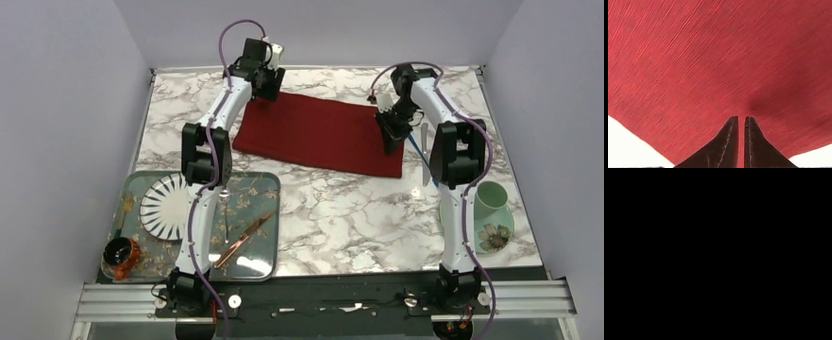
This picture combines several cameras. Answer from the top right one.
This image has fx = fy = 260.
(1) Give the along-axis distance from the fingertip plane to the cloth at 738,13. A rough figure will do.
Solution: 2 cm from the fingertips.
